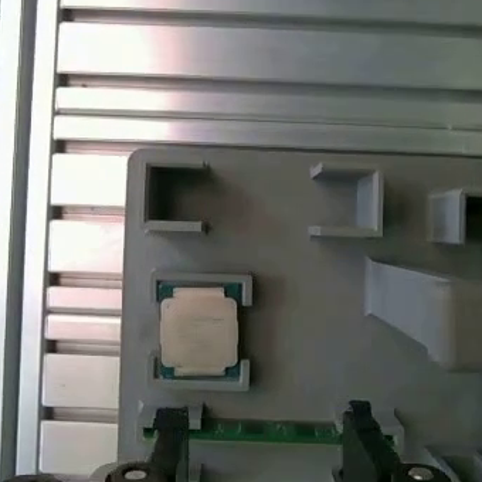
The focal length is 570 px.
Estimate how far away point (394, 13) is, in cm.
33.9
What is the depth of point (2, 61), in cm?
33.9
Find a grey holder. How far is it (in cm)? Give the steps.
Location: (467, 322)
Endpoints: (434, 361), (450, 277)
Span in pixels = sqrt((450 - 434)**2 + (361 - 277)**2) = 86 px
Real span ~ 3.0 cm
Depth = focal length * real span / span in pixels = 570 * 3.0 / 86 = 19.9 cm
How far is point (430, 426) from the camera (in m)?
0.327
